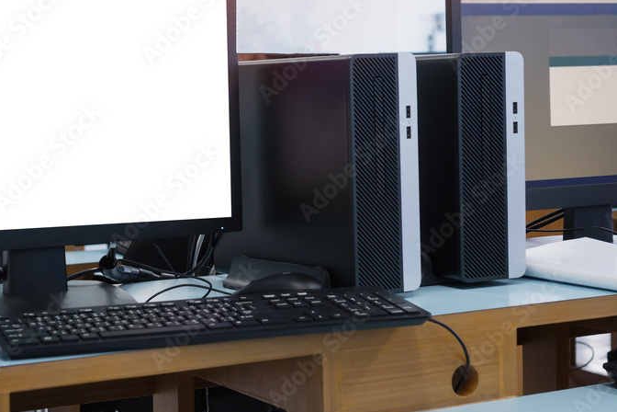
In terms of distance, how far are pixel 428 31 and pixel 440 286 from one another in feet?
11.1

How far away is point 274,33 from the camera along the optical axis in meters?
4.09

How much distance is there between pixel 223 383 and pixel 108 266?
0.26 metres

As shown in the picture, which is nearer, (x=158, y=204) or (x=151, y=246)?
(x=158, y=204)

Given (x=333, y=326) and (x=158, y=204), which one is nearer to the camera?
(x=333, y=326)

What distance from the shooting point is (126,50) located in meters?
1.06

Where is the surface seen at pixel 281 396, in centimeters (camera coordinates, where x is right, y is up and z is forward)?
(-3, -21, 100)

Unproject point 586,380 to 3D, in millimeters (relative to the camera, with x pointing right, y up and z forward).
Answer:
(729, -457, 2416)

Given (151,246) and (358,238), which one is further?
(151,246)

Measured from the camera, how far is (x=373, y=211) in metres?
1.07

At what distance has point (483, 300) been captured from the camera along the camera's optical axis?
1.09 metres

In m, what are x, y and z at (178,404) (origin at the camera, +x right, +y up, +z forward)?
(-0.20, -0.31, 1.40)

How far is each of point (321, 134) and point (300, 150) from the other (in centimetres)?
5

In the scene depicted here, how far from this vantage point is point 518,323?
1054 mm

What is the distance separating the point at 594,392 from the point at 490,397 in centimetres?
11

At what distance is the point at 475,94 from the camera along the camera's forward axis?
3.74 ft

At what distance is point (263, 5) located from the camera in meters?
4.07

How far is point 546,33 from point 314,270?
1.78ft

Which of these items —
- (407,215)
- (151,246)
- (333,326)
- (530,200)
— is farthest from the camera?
(151,246)

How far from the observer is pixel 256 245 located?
4.07ft

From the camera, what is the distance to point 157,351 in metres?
0.86

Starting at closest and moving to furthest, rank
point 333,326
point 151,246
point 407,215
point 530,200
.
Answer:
point 333,326
point 407,215
point 530,200
point 151,246

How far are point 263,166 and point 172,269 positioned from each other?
296mm
